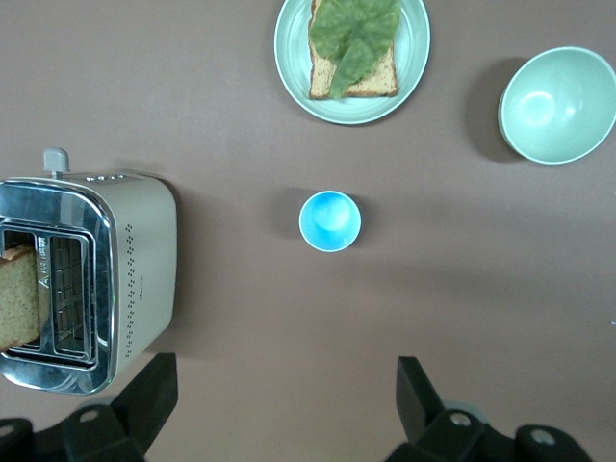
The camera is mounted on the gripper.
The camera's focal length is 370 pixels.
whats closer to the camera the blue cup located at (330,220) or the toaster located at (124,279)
The toaster.
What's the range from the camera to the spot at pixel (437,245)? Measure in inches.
21.4 in.
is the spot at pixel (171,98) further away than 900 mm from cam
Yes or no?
No.
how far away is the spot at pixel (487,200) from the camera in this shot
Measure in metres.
0.526 m.
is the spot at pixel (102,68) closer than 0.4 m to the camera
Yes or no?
No.
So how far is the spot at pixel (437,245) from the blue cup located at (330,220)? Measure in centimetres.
16.0 cm.
